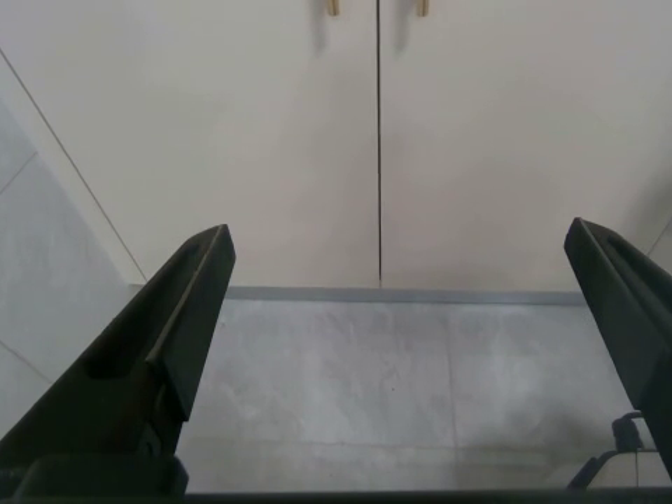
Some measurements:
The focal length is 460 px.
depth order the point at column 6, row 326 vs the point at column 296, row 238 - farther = point at column 296, row 238
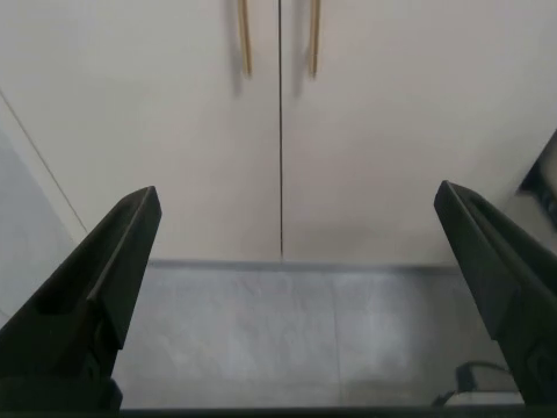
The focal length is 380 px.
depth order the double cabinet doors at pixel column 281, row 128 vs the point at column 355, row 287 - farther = point at column 355, row 287
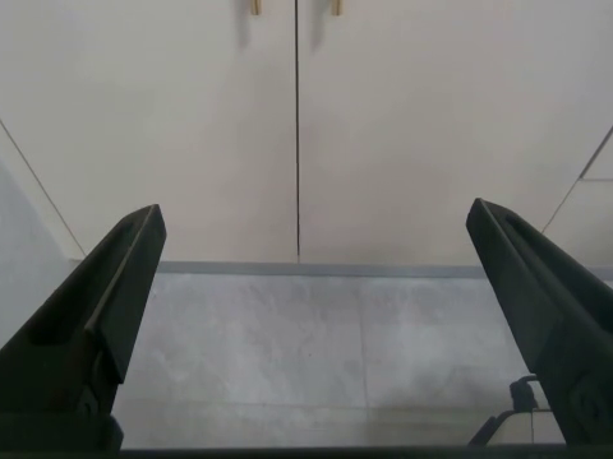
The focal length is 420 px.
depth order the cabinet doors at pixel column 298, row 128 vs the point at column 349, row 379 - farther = point at column 349, row 379
